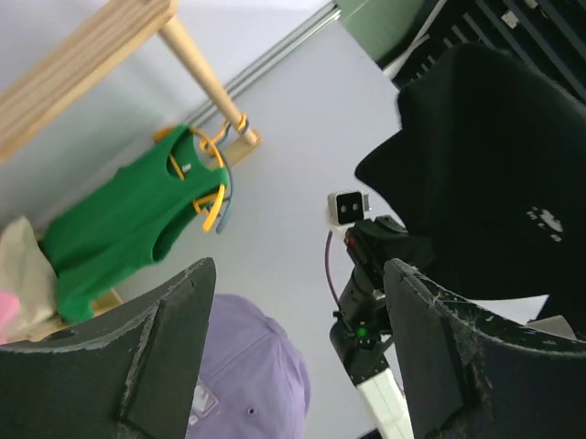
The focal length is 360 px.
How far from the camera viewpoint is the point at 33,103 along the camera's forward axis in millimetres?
354

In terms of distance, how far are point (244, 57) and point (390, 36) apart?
1.814 metres

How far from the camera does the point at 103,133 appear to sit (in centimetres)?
71.5

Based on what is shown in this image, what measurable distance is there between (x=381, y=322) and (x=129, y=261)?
0.448 m

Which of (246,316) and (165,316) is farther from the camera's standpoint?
(246,316)

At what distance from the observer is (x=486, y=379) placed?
0.067 metres

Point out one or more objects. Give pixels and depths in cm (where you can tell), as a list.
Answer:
- black hat [494,183]
- purple hat [238,366]: 26.5 cm

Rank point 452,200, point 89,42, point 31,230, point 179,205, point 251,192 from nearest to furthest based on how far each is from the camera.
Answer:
point 452,200 → point 89,42 → point 179,205 → point 31,230 → point 251,192

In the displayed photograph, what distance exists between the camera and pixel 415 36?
2.607 m

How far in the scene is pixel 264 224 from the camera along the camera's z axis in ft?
2.960

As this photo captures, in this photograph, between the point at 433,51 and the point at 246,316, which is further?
the point at 433,51

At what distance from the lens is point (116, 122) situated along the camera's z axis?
71.3 centimetres

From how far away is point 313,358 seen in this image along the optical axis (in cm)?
89.6

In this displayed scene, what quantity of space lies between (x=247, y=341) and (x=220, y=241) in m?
0.644

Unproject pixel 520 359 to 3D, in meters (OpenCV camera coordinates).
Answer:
(0.036, 0.022, 0.057)

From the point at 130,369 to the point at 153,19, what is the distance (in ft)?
1.245

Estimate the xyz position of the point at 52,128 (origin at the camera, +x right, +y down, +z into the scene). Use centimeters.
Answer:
(-41.8, -15.6, 60.3)

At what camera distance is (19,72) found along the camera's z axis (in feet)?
1.551
